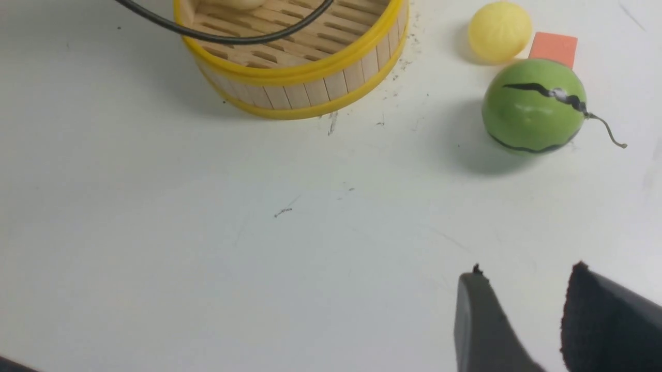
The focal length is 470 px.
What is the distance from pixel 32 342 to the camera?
0.40 meters

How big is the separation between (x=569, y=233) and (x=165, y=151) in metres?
0.37

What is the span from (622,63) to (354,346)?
342 mm

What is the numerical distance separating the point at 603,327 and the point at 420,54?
40.8 centimetres

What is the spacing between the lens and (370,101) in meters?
0.45

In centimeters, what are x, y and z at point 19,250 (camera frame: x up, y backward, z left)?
(-5.3, -44.4, 30.3)

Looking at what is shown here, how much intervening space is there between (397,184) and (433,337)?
0.426 feet

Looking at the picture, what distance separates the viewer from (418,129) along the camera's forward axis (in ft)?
1.40

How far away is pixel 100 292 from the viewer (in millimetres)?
412

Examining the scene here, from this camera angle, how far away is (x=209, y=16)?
48.7 cm

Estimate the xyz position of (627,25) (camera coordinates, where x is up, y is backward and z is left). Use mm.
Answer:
(158, -437, -266)

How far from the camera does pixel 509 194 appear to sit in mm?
388

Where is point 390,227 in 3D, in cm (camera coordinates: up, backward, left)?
(-2.8, -39.2, -4.2)

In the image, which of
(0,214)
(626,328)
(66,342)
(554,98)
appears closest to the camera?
(626,328)

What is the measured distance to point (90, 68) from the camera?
0.53m

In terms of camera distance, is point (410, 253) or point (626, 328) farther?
point (410, 253)

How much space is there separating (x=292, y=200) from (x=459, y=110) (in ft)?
0.56

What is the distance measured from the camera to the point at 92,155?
1.566 feet

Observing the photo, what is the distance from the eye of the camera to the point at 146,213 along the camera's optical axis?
43.8 centimetres

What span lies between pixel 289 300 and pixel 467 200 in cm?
16.8

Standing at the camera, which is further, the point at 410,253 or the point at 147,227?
the point at 147,227

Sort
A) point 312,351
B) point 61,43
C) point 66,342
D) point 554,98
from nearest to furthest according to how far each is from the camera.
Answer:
point 554,98 < point 312,351 < point 66,342 < point 61,43

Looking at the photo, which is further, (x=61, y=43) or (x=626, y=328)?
(x=61, y=43)
